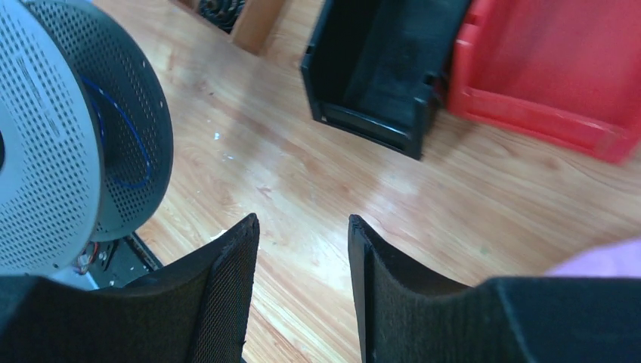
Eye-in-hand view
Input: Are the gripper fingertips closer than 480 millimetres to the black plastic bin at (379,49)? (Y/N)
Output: Y.
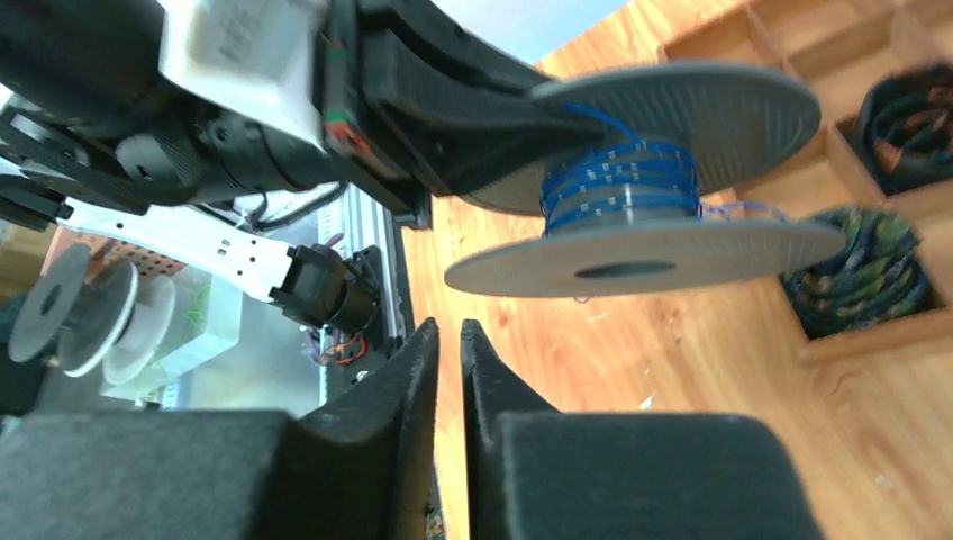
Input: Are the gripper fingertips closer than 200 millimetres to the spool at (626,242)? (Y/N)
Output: Y.
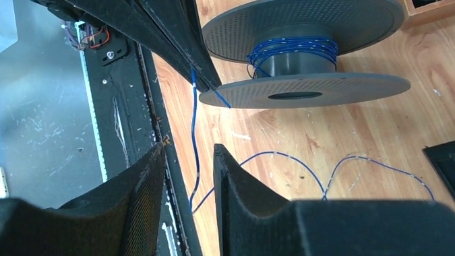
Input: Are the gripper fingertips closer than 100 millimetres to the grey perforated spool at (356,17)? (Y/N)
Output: N.
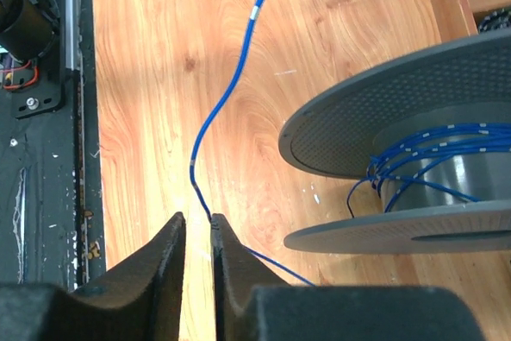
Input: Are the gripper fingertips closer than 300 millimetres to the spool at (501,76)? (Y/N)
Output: Y.
